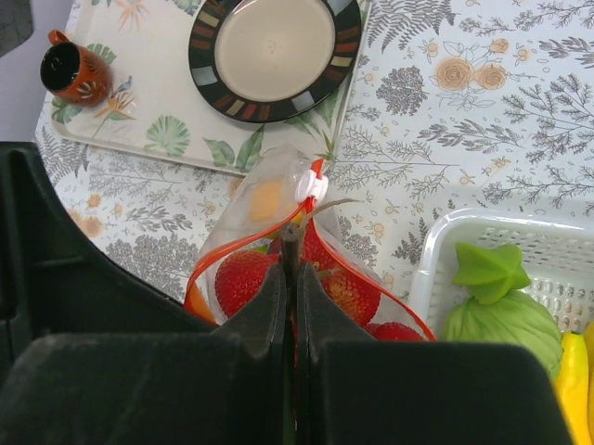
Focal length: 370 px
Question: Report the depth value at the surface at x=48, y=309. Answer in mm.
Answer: 115 millimeters

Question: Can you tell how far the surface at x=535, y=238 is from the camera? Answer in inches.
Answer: 12.1 inches

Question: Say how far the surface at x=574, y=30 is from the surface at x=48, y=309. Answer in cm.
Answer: 53.5 centimeters

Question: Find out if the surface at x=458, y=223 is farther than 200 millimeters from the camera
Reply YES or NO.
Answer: YES

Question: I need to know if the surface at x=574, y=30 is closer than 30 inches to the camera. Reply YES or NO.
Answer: YES

